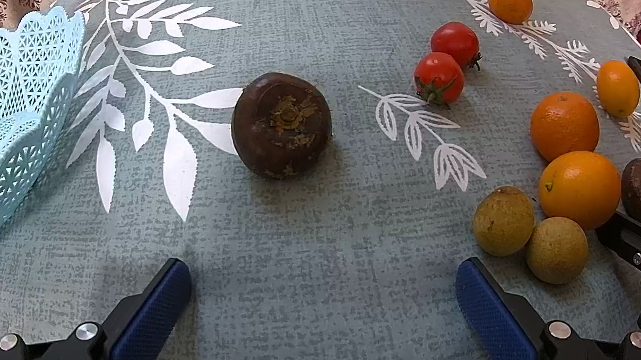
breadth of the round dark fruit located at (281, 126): 4 centimeters.
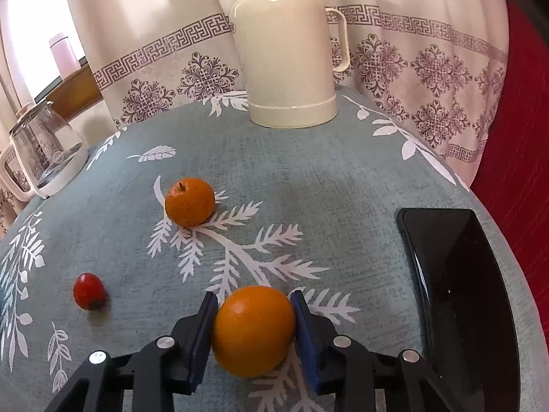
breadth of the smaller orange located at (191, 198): 4 centimeters.
